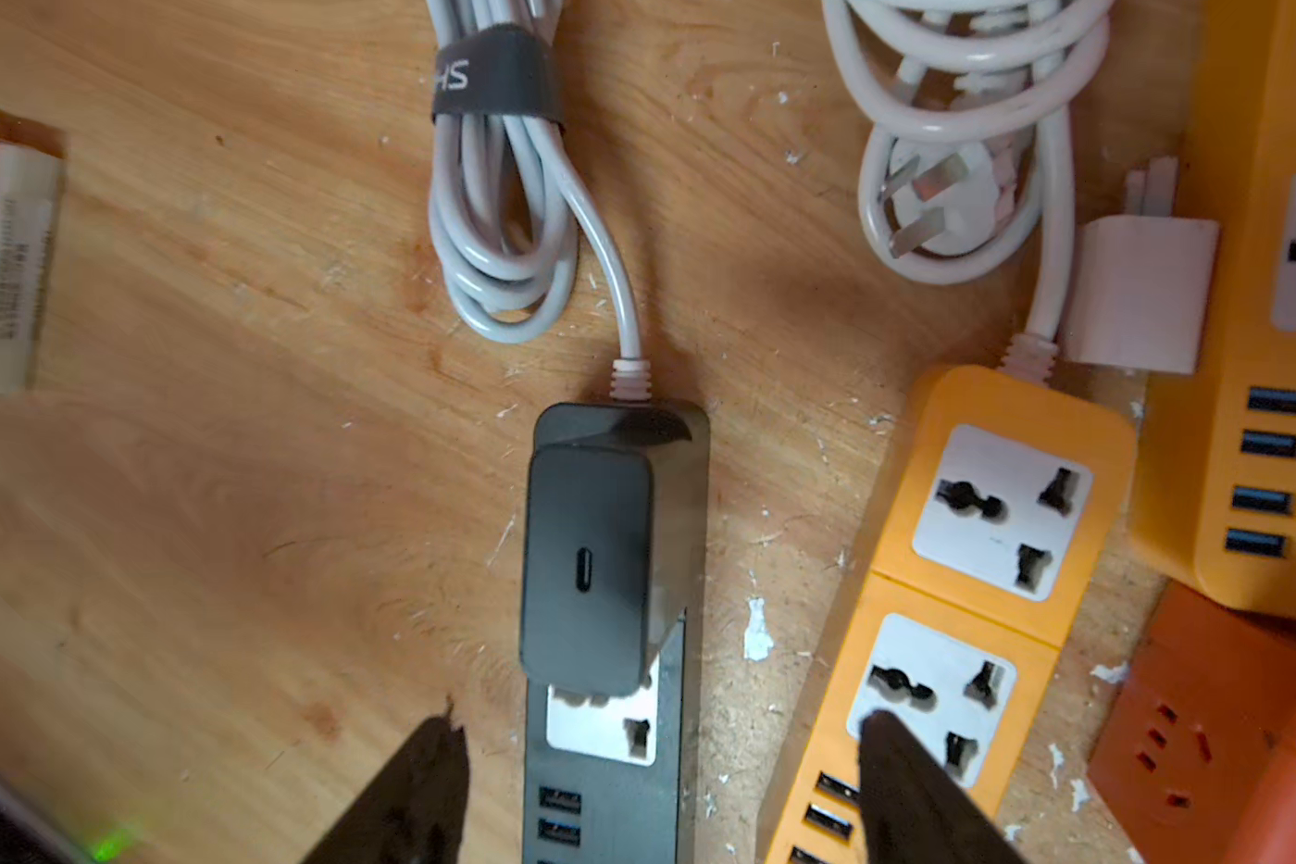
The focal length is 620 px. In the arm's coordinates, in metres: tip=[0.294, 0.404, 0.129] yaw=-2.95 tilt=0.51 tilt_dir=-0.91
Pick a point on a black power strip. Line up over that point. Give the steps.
Black power strip: at (606, 851)
Where the gripper would land: (745, 558)
Gap right in the image ≈ -0.036 m
Gap up in the image ≈ -0.077 m
Image right, in the arm's axes = (cos(yaw), sin(yaw)) = (cos(-2.95), sin(-2.95)) = (-0.982, -0.190)
Image up, in the arm's axes = (-sin(yaw), cos(yaw)) = (0.190, -0.982)
Move = gap right · image right + gap up · image up = -0.036 · (-0.982, -0.190) + (-0.077) · (0.190, -0.982) = (0.021, 0.082) m
Goal = tip + move = (0.294, 0.404) + (0.021, 0.082) = (0.315, 0.486) m
Length of the move = √(0.021² + 0.082²) = 0.085 m
Lined up before moving (within 0.02 m)? 0.085 ≥ 0.02, so no
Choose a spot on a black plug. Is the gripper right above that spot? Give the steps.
Black plug: at (585, 572)
Where the gripper would land: (745, 558)
Gap right in the image ≈ -0.025 m
Gap up in the image ≈ 0.015 m (as if seen from straight overhead; perspective puts the point's pixel below the landing spot)
Image right, in the arm's axes = (cos(yaw), sin(yaw)) = (cos(-2.95), sin(-2.95)) = (-0.982, -0.190)
Image up, in the arm's axes = (-sin(yaw), cos(yaw)) = (0.190, -0.982)
Move = gap right · image right + gap up · image up = -0.025 · (-0.982, -0.190) + 0.015 · (0.190, -0.982) = (0.027, -0.010) m
Goal = tip + move = (0.294, 0.404) + (0.027, -0.010) = (0.321, 0.394) m
Length of the move = √(0.027² + (-0.010)²) = 0.029 m
Lined up (within 0.02 m)? 0.029 ≥ 0.02, so no
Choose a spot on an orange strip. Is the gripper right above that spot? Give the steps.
Orange strip: at (1019, 398)
Where the gripper would land: (745, 558)
Gap right in the image ≈ 0.071 m
Gap up in the image ≈ 0.050 m
Image right, in the arm's axes = (cos(yaw), sin(yaw)) = (cos(-2.95), sin(-2.95)) = (-0.982, -0.190)
Image up, in the arm's axes = (-sin(yaw), cos(yaw)) = (0.190, -0.982)
Move = gap right · image right + gap up · image up = 0.071 · (-0.982, -0.190) + 0.050 · (0.190, -0.982) = (-0.060, -0.063) m
Goal = tip + move = (0.294, 0.404) + (-0.060, -0.063) = (0.234, 0.341) m
Length of the move = √((-0.060)² + (-0.063)²) = 0.087 m
Lined up (within 0.02 m)? 0.087 ≥ 0.02, so no
